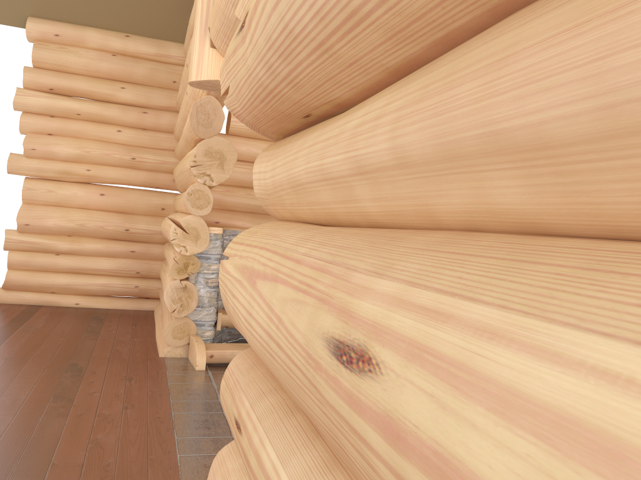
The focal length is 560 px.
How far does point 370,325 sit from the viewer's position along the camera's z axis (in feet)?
2.35

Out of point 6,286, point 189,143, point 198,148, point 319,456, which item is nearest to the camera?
point 319,456

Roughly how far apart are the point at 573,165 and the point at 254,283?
980mm

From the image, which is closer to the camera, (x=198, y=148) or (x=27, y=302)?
(x=198, y=148)

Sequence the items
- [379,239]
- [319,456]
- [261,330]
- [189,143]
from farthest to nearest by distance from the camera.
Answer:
[189,143]
[261,330]
[319,456]
[379,239]

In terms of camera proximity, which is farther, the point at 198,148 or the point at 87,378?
the point at 198,148

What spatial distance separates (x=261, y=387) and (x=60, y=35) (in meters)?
8.58

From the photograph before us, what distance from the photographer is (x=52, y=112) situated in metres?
8.50

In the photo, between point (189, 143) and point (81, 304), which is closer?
point (189, 143)

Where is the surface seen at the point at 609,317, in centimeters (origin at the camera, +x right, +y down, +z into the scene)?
(22, 6, 41)

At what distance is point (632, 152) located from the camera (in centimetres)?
50

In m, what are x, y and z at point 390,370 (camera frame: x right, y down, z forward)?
(0.08, 0.15, 0.62)

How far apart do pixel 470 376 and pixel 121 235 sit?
9.03m

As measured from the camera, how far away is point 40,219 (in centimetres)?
850

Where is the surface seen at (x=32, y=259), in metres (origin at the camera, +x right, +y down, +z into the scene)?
(-4.44, 0.30, 8.56)

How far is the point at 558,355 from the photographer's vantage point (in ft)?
1.40

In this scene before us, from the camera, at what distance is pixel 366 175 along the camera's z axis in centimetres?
108

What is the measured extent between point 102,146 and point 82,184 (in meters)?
0.70

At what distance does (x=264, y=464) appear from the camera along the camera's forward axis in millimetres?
1267

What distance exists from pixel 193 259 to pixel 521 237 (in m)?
5.83

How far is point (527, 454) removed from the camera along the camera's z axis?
0.40 metres

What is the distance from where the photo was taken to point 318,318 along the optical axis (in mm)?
897

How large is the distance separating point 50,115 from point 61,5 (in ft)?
5.44
